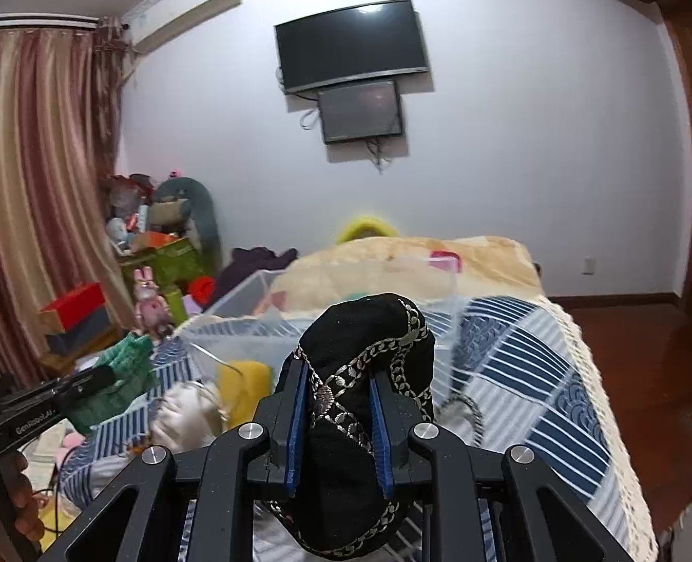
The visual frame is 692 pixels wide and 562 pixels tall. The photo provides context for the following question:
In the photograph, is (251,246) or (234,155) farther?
(251,246)

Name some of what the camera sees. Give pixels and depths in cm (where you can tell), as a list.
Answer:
- yellow sponge-like block (245,377): 23.6 cm
- television (352,46): 122.8 cm
- clear plastic storage bin (250,292)

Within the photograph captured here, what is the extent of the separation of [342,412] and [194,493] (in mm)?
52

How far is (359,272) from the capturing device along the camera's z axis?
1.259ft

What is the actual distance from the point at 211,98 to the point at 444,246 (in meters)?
1.58

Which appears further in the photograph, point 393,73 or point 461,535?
point 393,73

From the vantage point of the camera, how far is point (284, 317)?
43.5 centimetres

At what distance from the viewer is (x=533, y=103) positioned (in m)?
1.19

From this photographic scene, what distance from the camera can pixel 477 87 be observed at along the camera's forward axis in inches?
48.63

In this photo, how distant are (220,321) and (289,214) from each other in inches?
56.84

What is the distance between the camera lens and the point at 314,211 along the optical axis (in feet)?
5.48

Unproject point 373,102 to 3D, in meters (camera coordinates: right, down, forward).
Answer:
(0.135, -0.836, 1.322)

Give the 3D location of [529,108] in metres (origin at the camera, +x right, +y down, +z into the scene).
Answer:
(0.904, -0.857, 1.203)

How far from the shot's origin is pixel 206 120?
1.58 metres

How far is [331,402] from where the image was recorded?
9.6 centimetres

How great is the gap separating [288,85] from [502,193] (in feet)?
3.92

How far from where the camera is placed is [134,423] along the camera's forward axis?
273 millimetres

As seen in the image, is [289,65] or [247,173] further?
[247,173]
